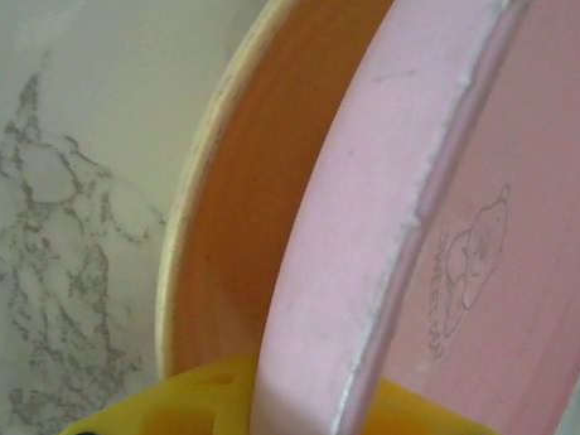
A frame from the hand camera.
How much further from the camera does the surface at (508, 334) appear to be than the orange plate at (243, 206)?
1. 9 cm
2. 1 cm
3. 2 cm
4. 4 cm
4. 4 cm
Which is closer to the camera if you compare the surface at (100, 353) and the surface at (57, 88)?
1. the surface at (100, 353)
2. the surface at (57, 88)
2. the surface at (57, 88)
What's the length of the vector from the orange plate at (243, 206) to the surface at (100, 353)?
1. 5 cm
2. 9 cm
1. 5 cm
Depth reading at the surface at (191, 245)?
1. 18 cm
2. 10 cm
2. 10 cm
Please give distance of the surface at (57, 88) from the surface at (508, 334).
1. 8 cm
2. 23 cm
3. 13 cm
3. 13 cm
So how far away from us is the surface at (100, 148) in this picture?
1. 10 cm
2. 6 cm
1. 10 cm
